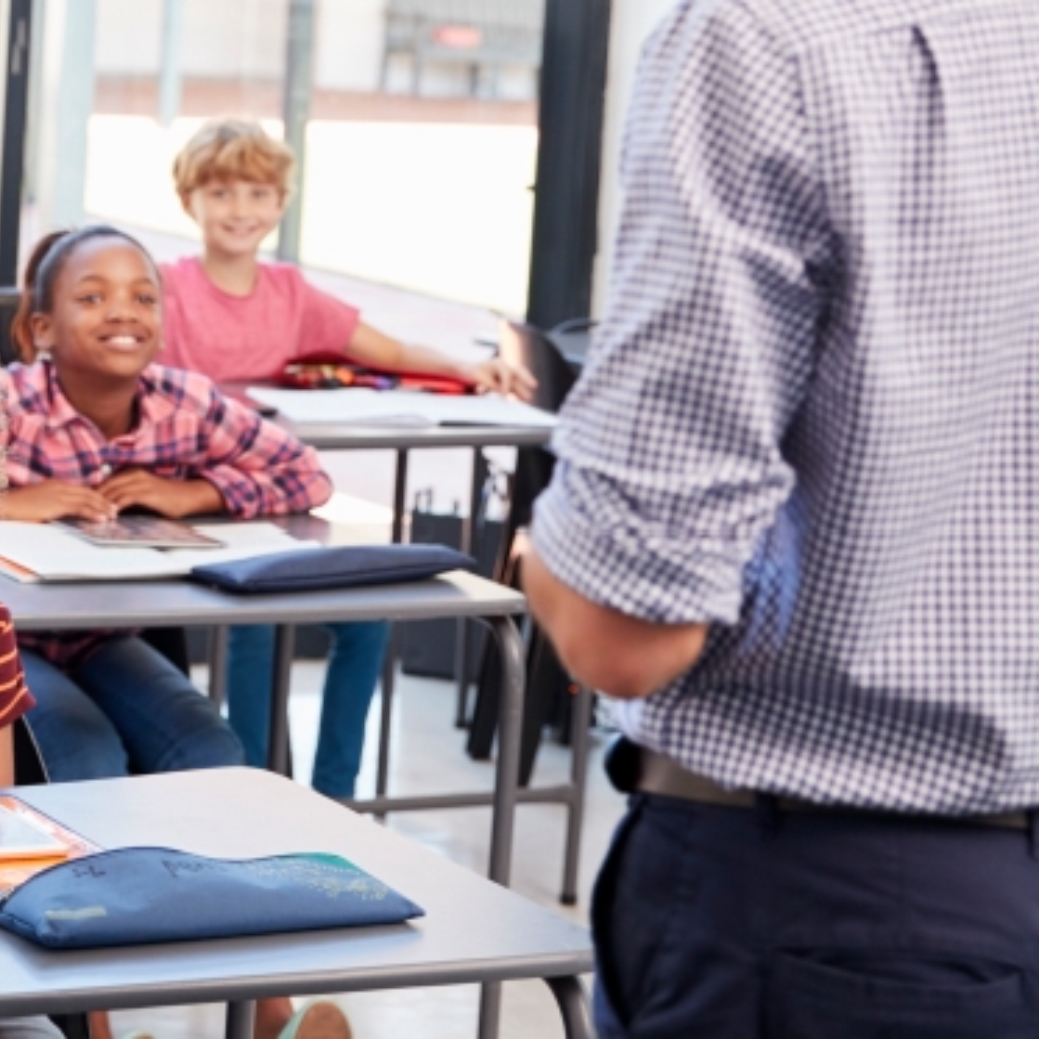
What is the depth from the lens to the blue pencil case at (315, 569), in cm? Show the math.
Edge pixels: (189, 578), (467, 555)
True span across the view ≈ 34.0 cm
Span in the image = √((467 - 189)² + (578 - 555)²) = 279 px
Focal length ≈ 2460 px
Distance = focal length × true span / span in the image = 2460 × 34.0 / 279 = 299.8 cm
